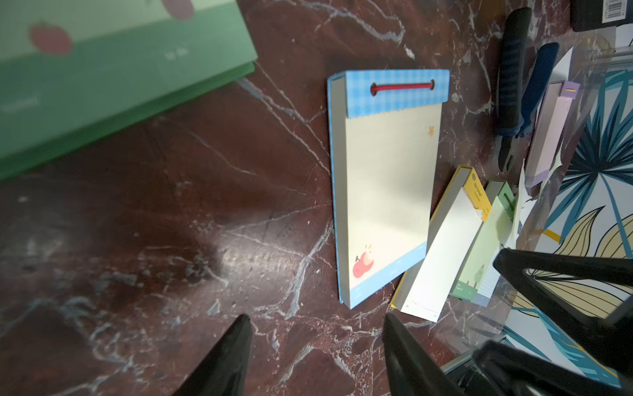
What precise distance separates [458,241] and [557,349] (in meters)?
0.640

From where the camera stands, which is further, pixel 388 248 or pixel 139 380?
pixel 388 248

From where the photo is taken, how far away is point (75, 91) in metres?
0.061

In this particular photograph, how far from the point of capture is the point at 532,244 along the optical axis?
0.547 metres

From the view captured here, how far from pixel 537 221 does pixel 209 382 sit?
696mm

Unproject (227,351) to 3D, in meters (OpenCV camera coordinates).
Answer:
(-0.029, 0.047, 0.072)

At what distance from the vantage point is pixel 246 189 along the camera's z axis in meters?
0.110

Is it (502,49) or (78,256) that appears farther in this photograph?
(502,49)

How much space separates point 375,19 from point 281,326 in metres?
0.187

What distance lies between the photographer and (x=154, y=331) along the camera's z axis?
10.2 cm

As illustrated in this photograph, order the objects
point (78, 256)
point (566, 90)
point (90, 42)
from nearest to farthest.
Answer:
point (90, 42)
point (78, 256)
point (566, 90)

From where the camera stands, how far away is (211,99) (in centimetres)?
9.2

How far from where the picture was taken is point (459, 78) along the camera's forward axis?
19.1 centimetres

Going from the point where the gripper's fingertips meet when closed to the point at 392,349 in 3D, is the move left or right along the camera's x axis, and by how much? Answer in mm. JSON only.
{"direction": "right", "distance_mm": 28}

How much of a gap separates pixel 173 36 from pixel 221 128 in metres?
0.034

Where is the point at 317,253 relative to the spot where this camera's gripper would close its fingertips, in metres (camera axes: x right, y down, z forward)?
(0.002, -0.015, 0.053)

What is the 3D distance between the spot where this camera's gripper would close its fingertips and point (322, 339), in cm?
9.4

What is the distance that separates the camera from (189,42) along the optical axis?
0.237 ft

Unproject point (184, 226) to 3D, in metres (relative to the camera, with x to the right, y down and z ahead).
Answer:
(-0.058, 0.012, 0.098)

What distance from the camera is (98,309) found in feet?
0.289

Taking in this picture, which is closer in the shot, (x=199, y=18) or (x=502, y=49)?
(x=199, y=18)

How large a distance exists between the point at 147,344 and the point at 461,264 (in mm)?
305

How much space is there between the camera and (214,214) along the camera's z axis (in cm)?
10.4

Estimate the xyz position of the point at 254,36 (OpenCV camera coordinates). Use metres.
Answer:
(-0.026, -0.065, 0.096)

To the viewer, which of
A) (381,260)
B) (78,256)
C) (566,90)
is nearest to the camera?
(78,256)

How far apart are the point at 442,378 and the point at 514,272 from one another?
135 millimetres

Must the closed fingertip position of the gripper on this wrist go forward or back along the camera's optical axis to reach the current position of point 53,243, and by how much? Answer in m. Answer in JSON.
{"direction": "back", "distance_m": 0.019}
